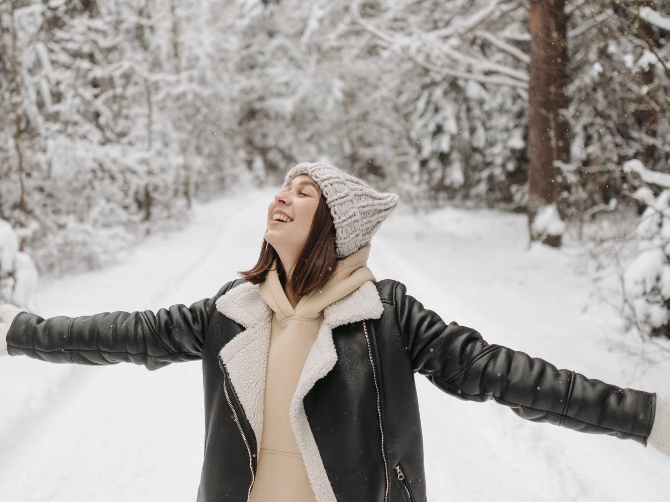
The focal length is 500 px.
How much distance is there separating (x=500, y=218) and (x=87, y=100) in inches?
497

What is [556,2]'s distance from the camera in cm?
1046

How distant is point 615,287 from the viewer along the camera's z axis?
26.4 ft

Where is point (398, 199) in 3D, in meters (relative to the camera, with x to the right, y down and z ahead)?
(0.23, -0.19, 1.89)

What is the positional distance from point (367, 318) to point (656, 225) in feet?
18.3

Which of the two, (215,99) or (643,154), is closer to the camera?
(643,154)

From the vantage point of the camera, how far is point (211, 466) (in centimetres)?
170

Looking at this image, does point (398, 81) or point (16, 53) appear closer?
point (16, 53)

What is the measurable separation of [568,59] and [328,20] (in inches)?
292

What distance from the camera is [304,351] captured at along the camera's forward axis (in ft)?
5.36

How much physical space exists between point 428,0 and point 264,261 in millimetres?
12423

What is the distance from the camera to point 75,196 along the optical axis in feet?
37.8

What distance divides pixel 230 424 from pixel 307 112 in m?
36.7

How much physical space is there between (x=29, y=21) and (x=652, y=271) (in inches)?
397

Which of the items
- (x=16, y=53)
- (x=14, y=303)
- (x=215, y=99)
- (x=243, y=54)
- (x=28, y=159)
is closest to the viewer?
(x=14, y=303)

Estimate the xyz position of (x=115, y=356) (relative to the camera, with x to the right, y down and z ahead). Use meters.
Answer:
(-0.80, 0.39, 1.79)

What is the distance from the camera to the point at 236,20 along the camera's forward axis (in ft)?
105

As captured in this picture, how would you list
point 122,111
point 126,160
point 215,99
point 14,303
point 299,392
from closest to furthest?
point 299,392 → point 14,303 → point 126,160 → point 122,111 → point 215,99

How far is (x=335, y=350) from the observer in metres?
1.56

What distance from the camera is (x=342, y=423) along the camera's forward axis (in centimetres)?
156

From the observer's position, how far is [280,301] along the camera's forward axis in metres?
1.66

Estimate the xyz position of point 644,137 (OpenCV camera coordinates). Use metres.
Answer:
(3.90, -1.44, 6.55)

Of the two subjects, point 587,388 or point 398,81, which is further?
point 398,81
